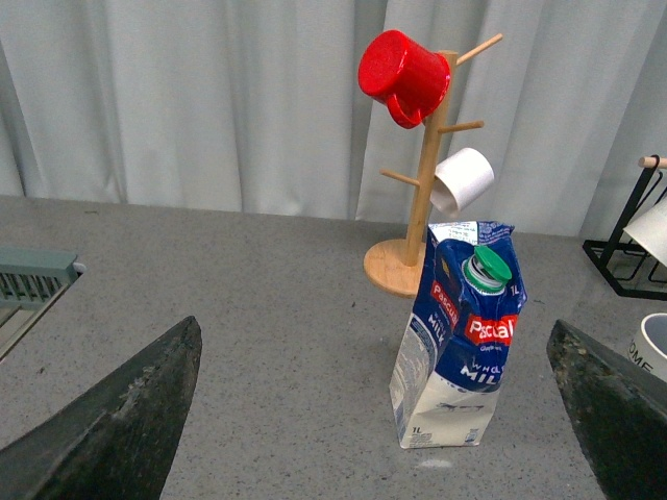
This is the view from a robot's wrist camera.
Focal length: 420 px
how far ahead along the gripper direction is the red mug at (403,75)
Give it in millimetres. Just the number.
346
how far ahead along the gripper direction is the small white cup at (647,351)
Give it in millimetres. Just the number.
194
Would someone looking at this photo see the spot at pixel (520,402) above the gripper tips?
No
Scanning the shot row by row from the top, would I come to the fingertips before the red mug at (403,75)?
No
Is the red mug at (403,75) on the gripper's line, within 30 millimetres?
No
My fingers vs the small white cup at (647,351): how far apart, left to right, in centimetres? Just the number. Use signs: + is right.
26.9
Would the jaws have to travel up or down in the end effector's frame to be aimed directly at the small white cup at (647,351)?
down
